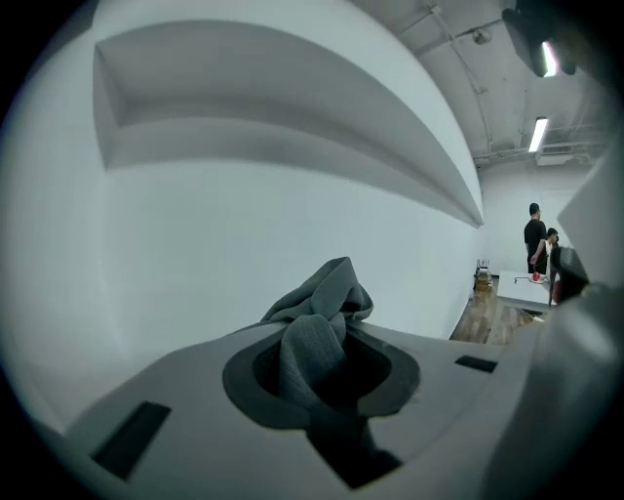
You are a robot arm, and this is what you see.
Question: The point at [229, 285] and the point at [292, 247]: which one is nearer to the camera?
Answer: point at [229, 285]

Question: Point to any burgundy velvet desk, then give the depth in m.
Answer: Not in the image.

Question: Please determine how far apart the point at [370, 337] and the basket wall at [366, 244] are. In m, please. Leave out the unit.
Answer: Not in the image.

Question: Are the camera and the point at [410, 169] more than 0.9 m apart? True or false?
Answer: False.

Question: Give me the direct distance from the point at [383, 126] to the plain pale wall at [245, 226]. In m, please. Leave out the unit.
Answer: 0.407

